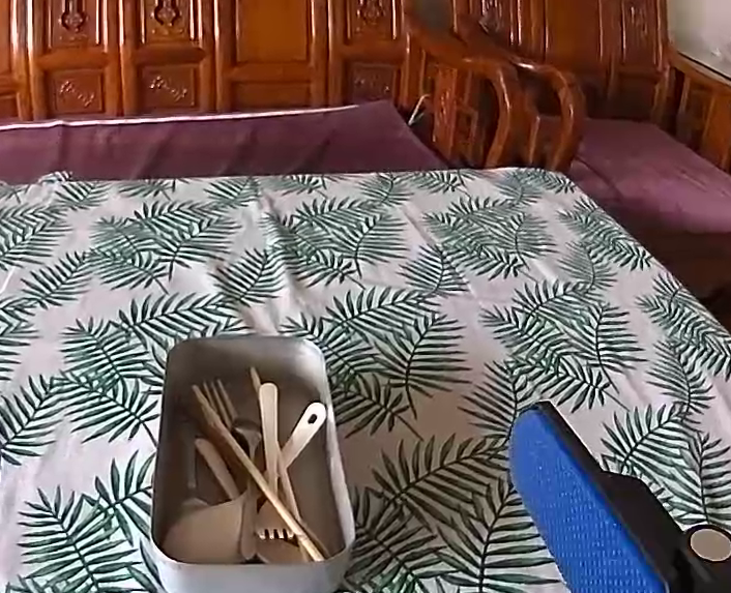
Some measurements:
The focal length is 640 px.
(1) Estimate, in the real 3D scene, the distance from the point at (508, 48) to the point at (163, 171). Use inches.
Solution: 35.9 inches
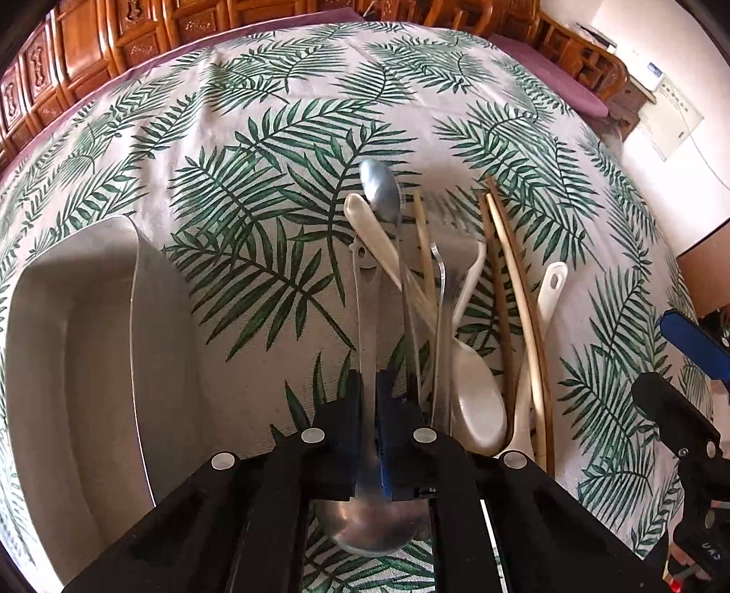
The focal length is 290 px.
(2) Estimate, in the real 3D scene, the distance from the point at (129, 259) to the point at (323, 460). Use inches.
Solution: 5.3 inches
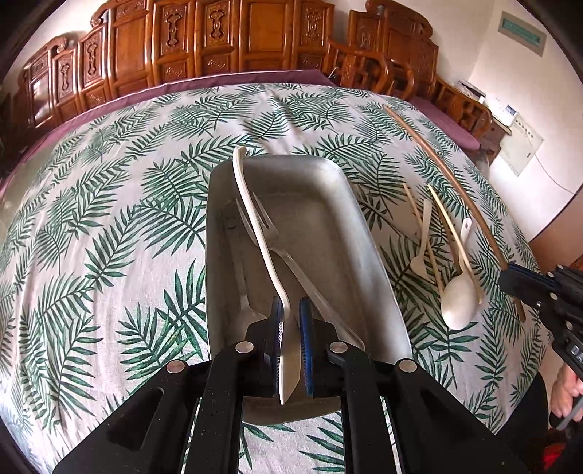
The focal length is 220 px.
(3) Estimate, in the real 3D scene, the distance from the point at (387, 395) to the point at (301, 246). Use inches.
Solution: 6.2 inches
